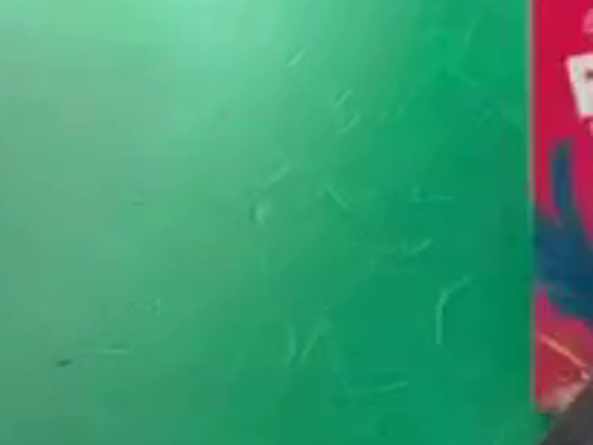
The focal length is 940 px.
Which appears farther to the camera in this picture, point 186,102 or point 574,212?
point 186,102

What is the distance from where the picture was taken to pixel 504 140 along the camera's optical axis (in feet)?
1.039

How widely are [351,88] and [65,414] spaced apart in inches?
5.96

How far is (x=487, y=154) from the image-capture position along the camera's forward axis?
31.4 centimetres

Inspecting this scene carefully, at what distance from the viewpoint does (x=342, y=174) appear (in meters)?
0.322

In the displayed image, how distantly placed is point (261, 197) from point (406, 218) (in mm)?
50

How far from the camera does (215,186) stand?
0.331 meters

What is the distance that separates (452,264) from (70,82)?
181 millimetres

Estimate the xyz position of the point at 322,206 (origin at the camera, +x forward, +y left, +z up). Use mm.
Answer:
(313, -10, 5)

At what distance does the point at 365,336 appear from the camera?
27.1 cm

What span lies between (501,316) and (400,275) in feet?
0.116

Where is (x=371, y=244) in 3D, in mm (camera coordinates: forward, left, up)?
(296, -24, -7)

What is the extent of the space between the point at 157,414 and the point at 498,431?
9.3cm

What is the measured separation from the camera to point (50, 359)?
0.292 meters

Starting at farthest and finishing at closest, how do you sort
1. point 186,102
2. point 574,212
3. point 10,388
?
1. point 186,102
2. point 10,388
3. point 574,212

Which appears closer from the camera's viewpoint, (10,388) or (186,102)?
(10,388)

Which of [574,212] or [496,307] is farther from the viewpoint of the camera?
[496,307]

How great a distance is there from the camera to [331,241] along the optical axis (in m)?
0.301

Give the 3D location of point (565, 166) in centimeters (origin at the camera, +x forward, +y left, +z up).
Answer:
(17.0, -5.0, 1.1)

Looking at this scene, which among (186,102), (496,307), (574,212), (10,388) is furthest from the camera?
(186,102)

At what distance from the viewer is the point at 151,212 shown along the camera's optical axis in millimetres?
330

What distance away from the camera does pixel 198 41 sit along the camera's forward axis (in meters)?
0.396

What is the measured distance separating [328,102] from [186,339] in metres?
0.110
